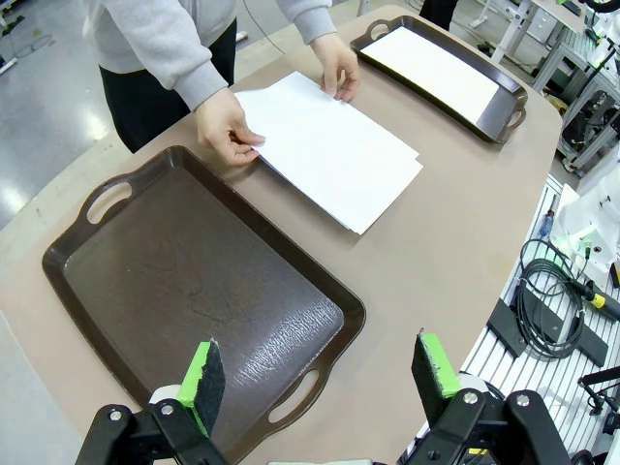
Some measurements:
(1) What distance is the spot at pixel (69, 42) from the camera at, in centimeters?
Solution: Close to 189 cm.
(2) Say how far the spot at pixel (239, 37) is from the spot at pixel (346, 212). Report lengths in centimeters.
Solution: Close to 195 cm.
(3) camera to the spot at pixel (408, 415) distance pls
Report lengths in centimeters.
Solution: 41 cm, roughly.
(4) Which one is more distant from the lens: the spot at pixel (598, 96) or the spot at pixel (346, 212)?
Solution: That would be the spot at pixel (598, 96).
